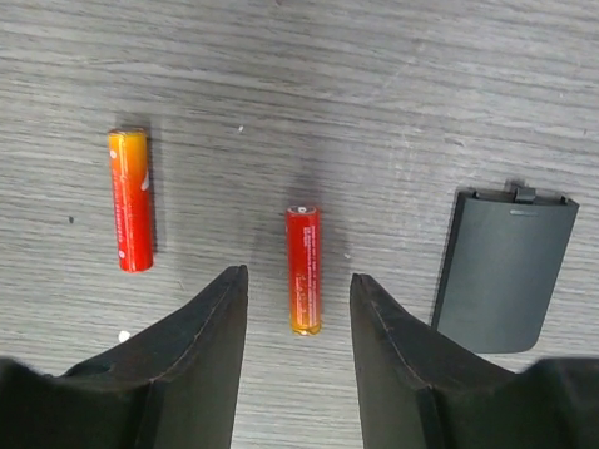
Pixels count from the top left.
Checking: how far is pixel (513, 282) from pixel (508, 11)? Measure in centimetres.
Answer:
8
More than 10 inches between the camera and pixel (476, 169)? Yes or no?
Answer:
No.
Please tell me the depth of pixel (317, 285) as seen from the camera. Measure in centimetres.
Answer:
15
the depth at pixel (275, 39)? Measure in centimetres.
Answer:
13
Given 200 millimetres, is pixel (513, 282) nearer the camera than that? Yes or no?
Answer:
Yes.
